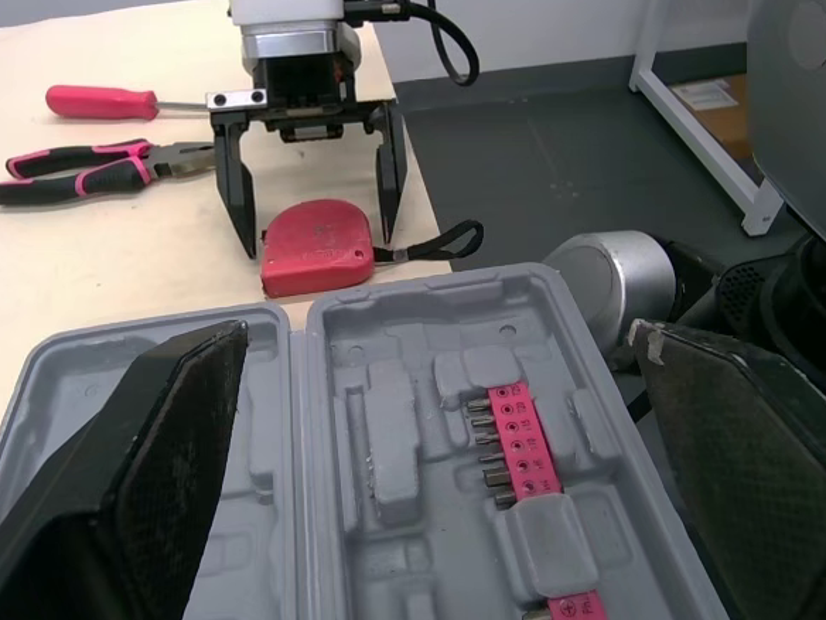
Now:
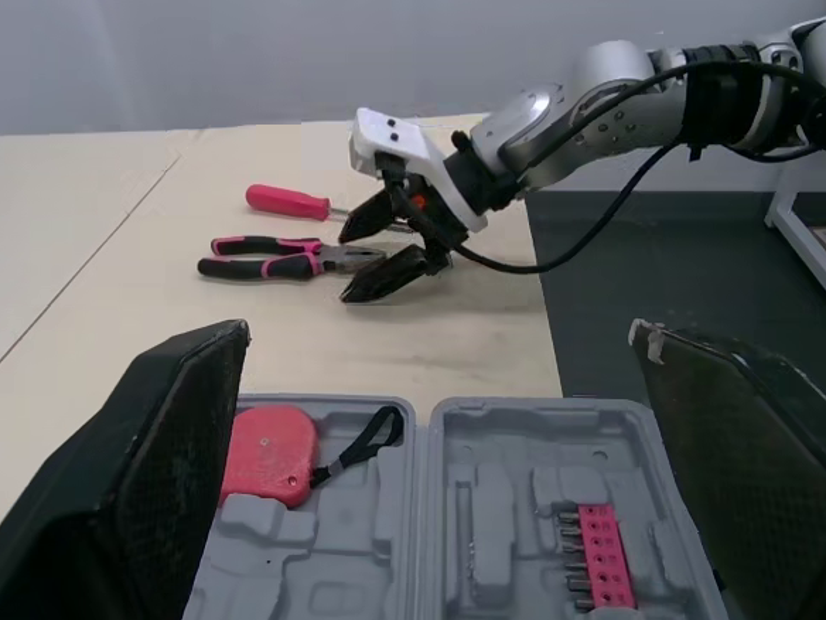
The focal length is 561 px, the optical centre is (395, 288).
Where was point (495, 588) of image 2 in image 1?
[403, 502]
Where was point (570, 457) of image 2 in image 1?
[472, 337]
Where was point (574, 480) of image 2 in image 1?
[480, 361]
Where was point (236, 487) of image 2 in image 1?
hidden
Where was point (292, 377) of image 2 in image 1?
[131, 306]
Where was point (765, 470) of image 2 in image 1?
on the gripper
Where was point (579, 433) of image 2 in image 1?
[478, 308]
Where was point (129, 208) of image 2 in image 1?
out of view
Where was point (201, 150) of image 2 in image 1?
out of view
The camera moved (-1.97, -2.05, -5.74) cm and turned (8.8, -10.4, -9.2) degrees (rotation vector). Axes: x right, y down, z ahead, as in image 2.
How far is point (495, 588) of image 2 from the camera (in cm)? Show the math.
Match in image 1: (403, 502)
Lens distortion: small
Corrected for the turn = (403, 502) rotated by (-8.8, 10.4, 9.2) degrees = (465, 618)
Disparity in x = 465 - 495 = -30 px
Pixels from centre = 465 - 395 = 70 px
Depth = (focal length * move right - pixels from centre * move ahead) / disparity = (561 * (-1.97) - 70 * (-5.74)) / (-30) = (-1105.17 - (-401.8)) / (-30) = -703.37 / (-30) = 23.4 cm
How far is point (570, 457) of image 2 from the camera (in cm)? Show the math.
Match in image 1: (472, 337)
Lens distortion: small
Corrected for the turn = (472, 337) rotated by (-8.8, 10.4, 9.2) degrees = (566, 451)
Disparity in y = 451 - 457 = -6 px, too small to triangulate
Estimated depth ~ 29.5 cm
